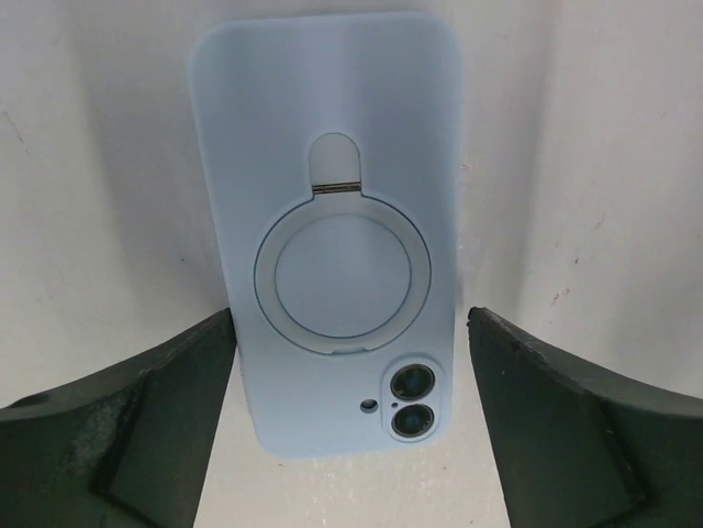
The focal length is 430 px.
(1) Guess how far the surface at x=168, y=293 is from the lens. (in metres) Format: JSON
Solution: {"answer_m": 0.146}
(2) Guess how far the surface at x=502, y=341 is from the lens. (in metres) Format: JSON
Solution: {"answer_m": 0.114}
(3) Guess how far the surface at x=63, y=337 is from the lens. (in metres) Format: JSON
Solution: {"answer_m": 0.148}
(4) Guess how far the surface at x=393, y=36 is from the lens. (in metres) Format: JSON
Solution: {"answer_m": 0.116}
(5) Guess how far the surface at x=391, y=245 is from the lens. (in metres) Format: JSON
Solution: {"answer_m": 0.136}
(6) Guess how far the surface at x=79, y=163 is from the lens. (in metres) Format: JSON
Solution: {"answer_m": 0.127}
